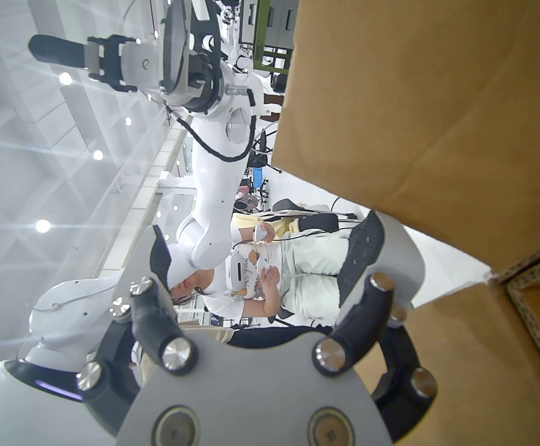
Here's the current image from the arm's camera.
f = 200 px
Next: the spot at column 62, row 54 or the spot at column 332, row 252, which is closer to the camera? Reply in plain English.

I'd say the spot at column 62, row 54.

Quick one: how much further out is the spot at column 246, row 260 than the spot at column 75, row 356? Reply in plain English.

Roughly 63.4 cm.

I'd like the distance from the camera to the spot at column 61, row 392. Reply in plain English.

About 25.1 cm.

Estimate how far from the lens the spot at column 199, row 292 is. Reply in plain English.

It's 85.6 cm away.

